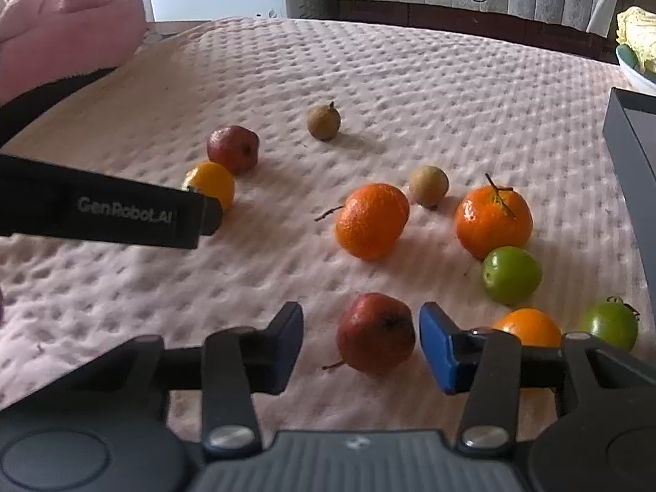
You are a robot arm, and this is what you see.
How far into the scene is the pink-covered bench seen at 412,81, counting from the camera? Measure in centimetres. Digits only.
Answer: 39.7
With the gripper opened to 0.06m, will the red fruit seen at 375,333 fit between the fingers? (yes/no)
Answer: yes
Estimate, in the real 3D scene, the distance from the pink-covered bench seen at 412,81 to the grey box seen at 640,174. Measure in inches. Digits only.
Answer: 9.2
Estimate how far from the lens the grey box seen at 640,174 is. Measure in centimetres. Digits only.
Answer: 22.3
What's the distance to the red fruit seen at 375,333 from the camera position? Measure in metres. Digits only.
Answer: 0.159
